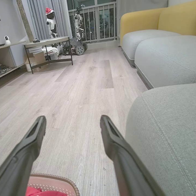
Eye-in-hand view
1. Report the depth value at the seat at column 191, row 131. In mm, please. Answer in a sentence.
The seat at column 191, row 131 is at a depth of 325 mm.
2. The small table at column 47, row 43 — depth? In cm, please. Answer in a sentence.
The small table at column 47, row 43 sits 210.0 cm from the camera.
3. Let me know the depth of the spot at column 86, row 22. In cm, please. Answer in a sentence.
From where the picture was taken, the spot at column 86, row 22 is about 367.2 cm away.
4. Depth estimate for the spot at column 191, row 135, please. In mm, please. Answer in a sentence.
The estimated depth of the spot at column 191, row 135 from the camera is 316 mm.
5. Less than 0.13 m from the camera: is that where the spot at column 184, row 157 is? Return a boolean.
False
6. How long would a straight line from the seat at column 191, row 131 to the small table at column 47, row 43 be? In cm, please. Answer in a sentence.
In the real scene, the seat at column 191, row 131 and the small table at column 47, row 43 are separated by 225.1 cm, point to point.
